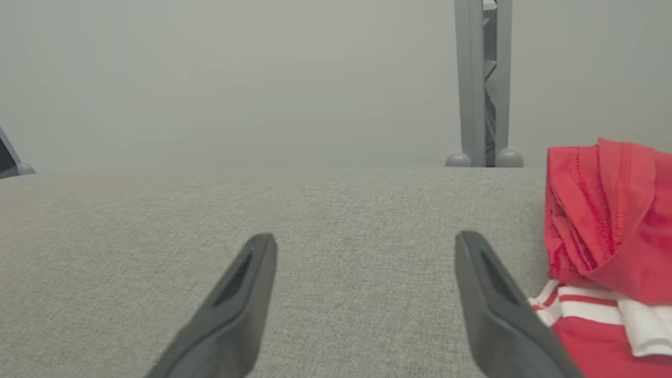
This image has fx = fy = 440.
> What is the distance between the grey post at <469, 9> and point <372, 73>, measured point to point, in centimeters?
16.0
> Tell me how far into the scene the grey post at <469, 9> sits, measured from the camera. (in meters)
0.562
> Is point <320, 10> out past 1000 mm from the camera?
No
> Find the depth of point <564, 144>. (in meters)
0.615
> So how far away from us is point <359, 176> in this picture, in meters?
0.392
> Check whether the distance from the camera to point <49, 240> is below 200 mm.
No
